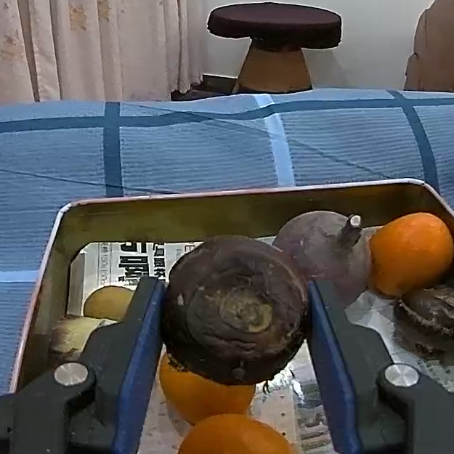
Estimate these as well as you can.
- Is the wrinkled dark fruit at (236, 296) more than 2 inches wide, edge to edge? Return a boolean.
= False
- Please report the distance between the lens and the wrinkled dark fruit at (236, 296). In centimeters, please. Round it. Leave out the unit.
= 11
